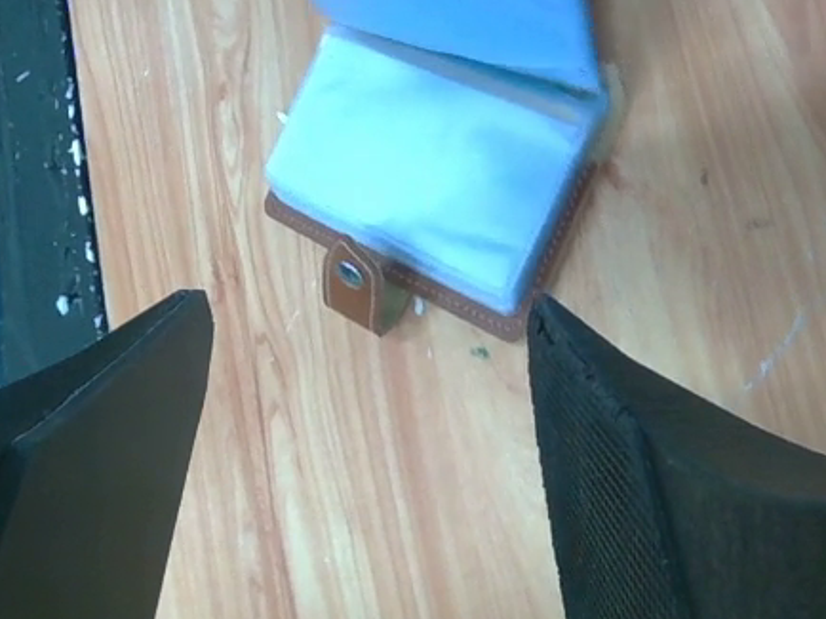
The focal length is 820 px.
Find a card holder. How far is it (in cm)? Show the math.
Location: (442, 143)
Edge pixels: (306, 74), (610, 116)
Size in pixels = √((610 − 306)² + (116 − 74)²) = 307 px
Physical size ≈ 9.8 cm
Depth = focal length × physical size ÷ size in pixels = 820 × 9.8 ÷ 307 = 26.2 cm
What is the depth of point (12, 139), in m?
0.362
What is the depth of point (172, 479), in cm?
12.4
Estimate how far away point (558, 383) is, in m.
0.115
